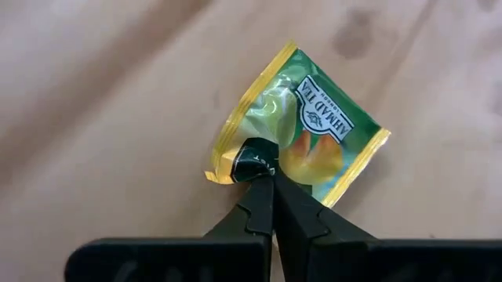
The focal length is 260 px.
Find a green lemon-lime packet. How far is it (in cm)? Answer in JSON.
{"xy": [299, 128], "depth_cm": 11.0}
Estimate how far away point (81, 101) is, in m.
0.091
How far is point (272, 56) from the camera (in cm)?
11.8
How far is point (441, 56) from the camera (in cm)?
15.2
